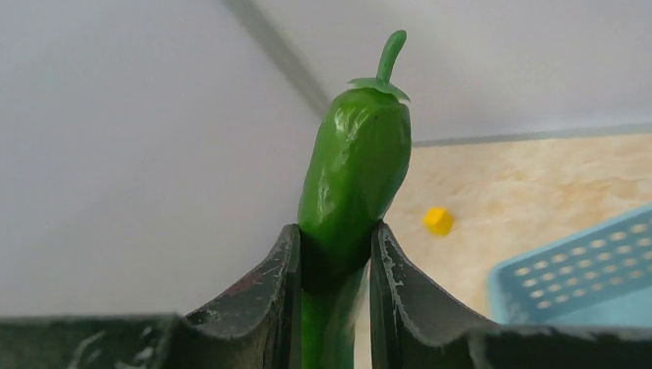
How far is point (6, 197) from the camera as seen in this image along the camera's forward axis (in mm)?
559

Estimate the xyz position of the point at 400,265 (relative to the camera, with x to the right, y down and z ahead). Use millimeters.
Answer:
(18, 20, 103)

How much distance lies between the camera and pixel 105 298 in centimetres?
62.6

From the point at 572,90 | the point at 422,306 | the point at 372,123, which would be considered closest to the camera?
the point at 422,306

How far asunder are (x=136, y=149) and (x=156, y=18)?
202mm

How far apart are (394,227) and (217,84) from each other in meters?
0.374

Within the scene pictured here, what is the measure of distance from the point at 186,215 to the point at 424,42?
0.446 m

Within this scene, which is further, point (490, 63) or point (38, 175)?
point (38, 175)

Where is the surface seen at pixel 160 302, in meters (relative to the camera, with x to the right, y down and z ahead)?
(-0.252, 0.180, 0.669)

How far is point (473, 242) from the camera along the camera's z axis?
48.9 cm

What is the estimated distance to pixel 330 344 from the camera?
13.9cm

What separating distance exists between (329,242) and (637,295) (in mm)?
331

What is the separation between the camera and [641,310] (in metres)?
0.322

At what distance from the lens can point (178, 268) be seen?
684 mm

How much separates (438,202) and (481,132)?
13.6 centimetres

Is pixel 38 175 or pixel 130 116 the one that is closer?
pixel 38 175

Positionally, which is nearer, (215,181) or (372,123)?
(372,123)

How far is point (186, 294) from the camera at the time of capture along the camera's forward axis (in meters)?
0.692

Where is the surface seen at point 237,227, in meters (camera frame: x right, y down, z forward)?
(-0.149, 0.073, 0.738)

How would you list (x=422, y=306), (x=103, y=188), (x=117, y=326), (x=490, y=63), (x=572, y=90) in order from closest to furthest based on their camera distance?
(x=117, y=326) → (x=422, y=306) → (x=572, y=90) → (x=490, y=63) → (x=103, y=188)

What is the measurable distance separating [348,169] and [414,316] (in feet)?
0.192

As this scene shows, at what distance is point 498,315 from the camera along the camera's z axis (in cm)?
31.2

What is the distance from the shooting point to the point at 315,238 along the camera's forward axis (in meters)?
0.128
